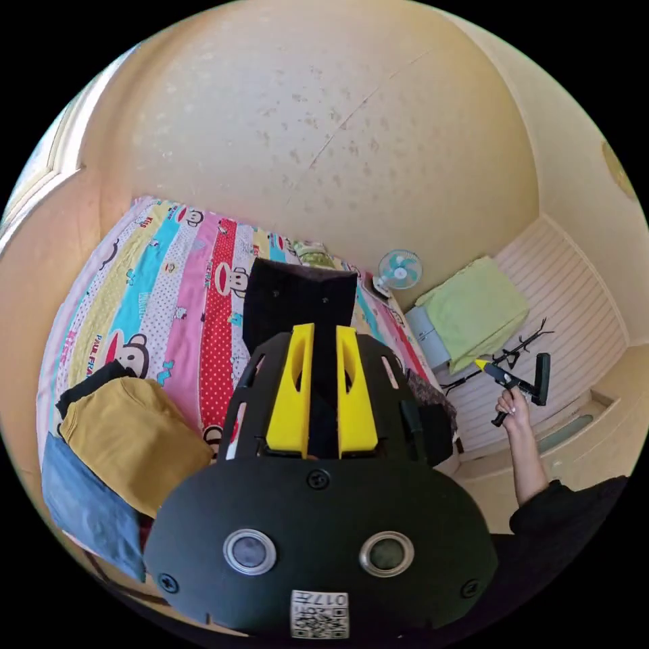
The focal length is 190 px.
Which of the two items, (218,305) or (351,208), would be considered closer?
(218,305)

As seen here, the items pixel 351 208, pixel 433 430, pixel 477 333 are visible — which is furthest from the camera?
pixel 477 333

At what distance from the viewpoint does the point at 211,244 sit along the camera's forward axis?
2.713 ft

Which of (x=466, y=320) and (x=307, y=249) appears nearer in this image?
(x=307, y=249)

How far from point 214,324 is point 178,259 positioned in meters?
0.389

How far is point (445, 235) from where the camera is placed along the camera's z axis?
4.723 ft

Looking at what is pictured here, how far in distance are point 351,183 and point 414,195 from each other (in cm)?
50.2

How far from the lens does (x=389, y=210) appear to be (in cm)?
121.9

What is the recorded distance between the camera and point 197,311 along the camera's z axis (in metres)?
0.616

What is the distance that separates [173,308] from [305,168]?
1061 mm

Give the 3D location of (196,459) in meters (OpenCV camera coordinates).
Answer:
(-0.313, 0.302, 0.319)

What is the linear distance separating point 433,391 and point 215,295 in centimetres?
138.4

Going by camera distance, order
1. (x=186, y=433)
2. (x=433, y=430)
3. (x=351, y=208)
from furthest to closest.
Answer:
(x=351, y=208) > (x=433, y=430) > (x=186, y=433)

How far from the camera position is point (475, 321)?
5.567ft

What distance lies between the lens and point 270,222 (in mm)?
1156

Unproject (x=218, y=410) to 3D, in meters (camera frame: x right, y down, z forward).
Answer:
(-0.338, 0.241, 0.489)

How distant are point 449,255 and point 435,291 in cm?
50.2

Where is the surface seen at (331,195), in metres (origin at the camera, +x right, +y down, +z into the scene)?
(0.016, -0.908, 1.076)

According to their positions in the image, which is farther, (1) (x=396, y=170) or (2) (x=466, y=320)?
(2) (x=466, y=320)

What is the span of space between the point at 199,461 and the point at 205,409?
17.4 centimetres

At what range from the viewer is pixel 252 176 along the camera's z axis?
86.5cm

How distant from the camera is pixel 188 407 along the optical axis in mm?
437

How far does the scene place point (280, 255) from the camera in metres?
1.133
